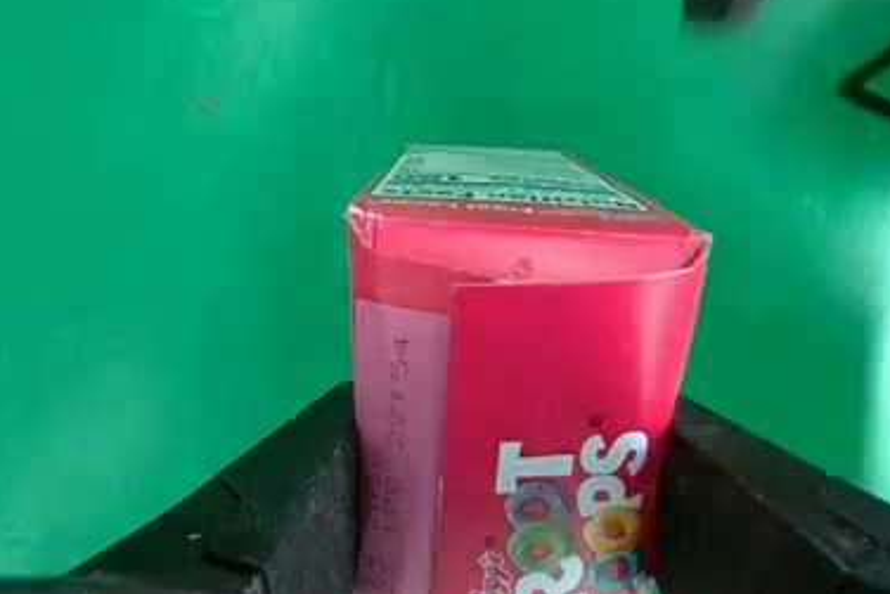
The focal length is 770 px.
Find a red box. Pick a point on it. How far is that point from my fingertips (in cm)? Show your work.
Where the fingertips would meet: pixel (517, 424), depth: about 10.9 cm
Red box: pixel (529, 273), depth: about 8.3 cm
Forward = object depth - fingertip depth = 8.3 - 10.9 = -2.6 cm
Right of the fingertips: about -0.1 cm
Down from the fingertips: about -2.1 cm
Total distance = sqrt(forward^2 + right^2 + down^2) = sqrt((-2.6)^2 + (-0.1)^2 + (-2.1)^2) = 3.3 cm
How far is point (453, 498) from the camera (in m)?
0.09
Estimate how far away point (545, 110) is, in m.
0.32
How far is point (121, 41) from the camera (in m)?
0.28
